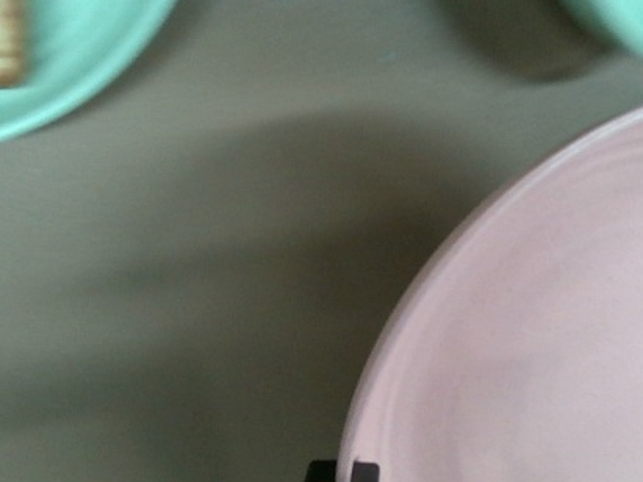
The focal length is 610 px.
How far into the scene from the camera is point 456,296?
5.59 inches

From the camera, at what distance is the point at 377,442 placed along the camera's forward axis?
0.489ft

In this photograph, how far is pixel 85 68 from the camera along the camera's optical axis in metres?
0.20

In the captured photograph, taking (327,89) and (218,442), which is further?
(218,442)

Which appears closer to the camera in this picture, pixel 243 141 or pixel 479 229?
pixel 479 229

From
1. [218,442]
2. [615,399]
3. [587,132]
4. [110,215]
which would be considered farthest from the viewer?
[218,442]

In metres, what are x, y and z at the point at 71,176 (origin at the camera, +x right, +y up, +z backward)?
(-0.086, 0.022, -0.221)

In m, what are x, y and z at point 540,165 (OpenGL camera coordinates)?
(0.047, 0.016, -0.128)

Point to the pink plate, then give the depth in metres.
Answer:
(626, 362), 0.164 metres

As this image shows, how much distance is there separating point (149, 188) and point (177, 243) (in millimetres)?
23

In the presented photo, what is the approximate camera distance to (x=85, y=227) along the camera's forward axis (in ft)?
0.74

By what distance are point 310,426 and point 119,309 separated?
97mm

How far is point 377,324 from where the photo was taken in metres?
0.26

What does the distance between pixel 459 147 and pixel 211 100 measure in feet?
0.32

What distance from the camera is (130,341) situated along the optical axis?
0.794 feet

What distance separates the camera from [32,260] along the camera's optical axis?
226 mm

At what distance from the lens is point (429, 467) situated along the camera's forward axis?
0.516 ft

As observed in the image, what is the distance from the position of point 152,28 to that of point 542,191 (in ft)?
0.43
